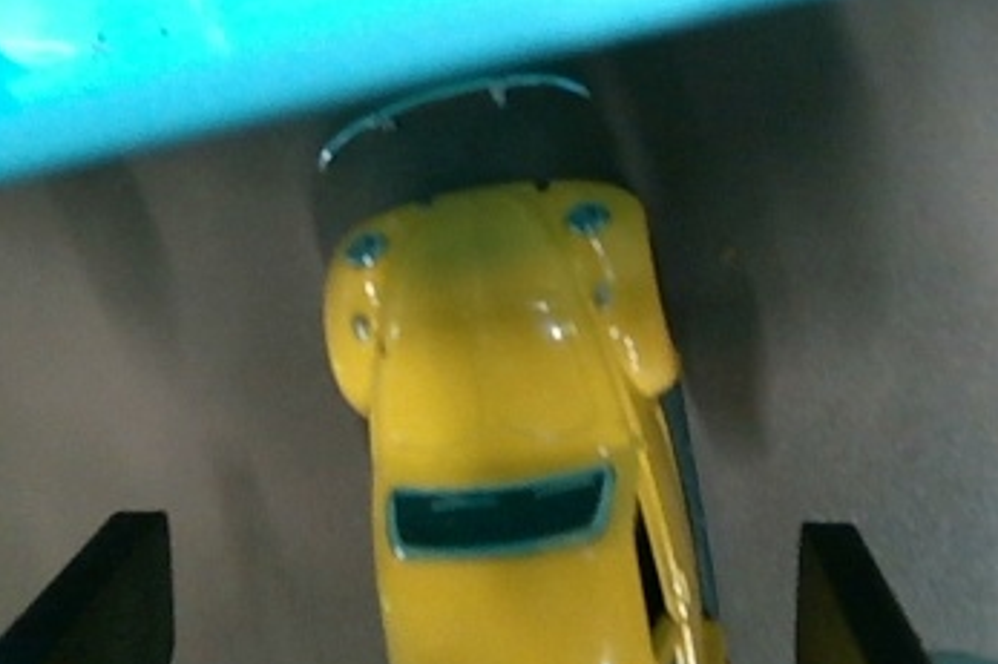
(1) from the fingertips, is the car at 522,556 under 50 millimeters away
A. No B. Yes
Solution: B
